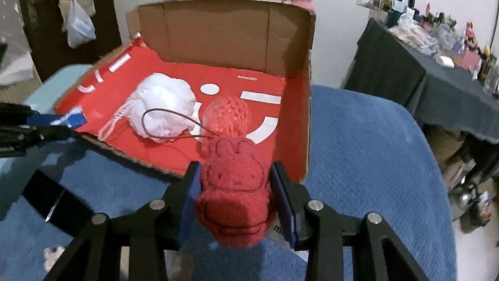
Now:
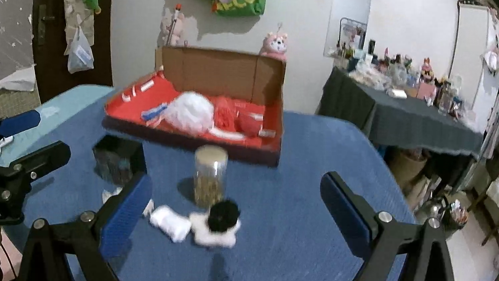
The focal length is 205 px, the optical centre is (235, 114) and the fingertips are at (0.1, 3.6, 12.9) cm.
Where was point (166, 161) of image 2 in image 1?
[122, 190]
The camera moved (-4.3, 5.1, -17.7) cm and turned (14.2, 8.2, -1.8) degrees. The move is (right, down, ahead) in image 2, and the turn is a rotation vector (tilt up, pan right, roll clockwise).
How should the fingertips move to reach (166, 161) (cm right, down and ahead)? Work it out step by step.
Match in image 1: (122, 190)
Lens distortion: too large to triangulate
Depth ≈ 32.8 cm
Right of the camera ≈ -11.8 cm
Down from the camera ≈ 7.9 cm
Offset = (right, down, depth) − fingertips = (-11.8, 7.9, 32.8) − (0.1, 3.6, 12.9) = (-11.9, 4.3, 19.9) cm
Between the fingers? no
